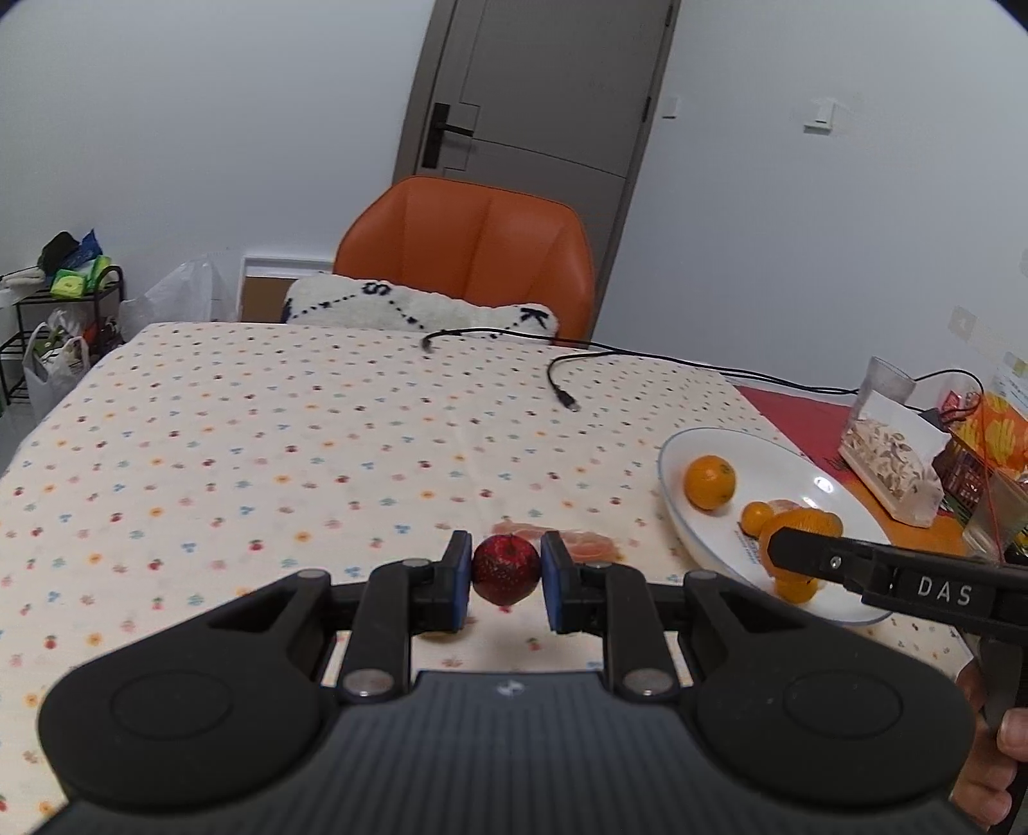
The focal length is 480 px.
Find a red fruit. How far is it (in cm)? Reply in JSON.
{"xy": [505, 563], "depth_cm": 13.4}
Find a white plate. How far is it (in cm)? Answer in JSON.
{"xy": [769, 471], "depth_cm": 36.0}
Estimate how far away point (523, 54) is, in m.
1.287
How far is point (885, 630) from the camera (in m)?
0.243
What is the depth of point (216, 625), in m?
0.069
